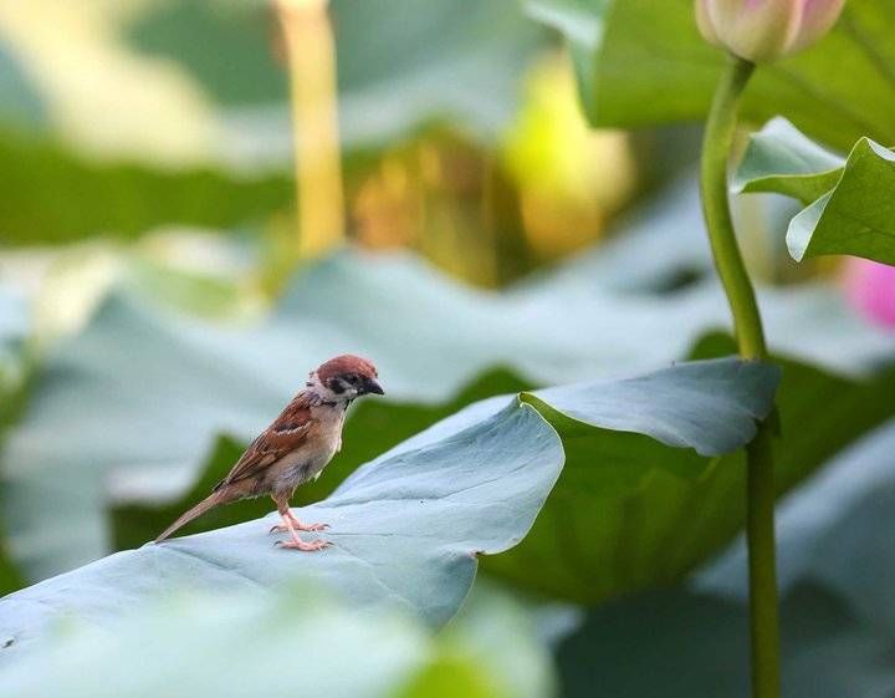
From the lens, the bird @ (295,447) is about 4.1 ft away.
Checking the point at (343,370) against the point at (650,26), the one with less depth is the point at (343,370).
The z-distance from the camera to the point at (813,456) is 5.4 ft.
